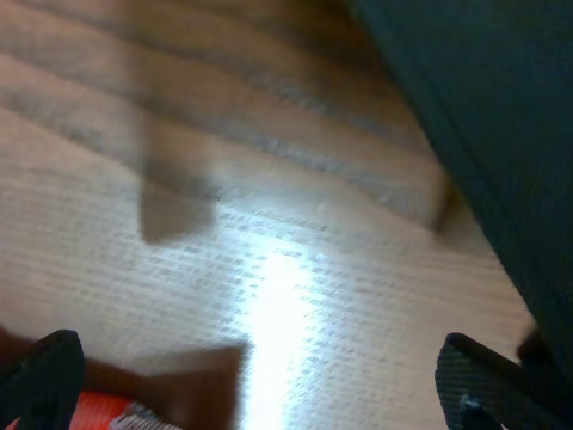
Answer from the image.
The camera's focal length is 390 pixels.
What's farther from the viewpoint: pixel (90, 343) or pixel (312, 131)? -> pixel (90, 343)
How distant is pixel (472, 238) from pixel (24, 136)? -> around 13.2 centimetres
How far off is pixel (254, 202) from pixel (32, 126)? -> around 6.6 centimetres
